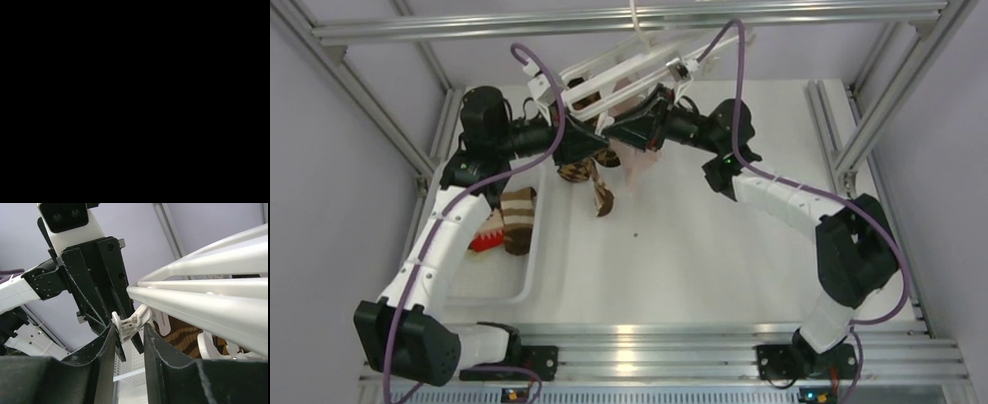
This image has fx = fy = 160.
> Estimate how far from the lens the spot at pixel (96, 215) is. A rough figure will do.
549 millimetres.
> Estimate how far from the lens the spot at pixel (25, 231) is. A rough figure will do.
572 millimetres.
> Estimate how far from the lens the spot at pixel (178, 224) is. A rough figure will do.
567 millimetres.
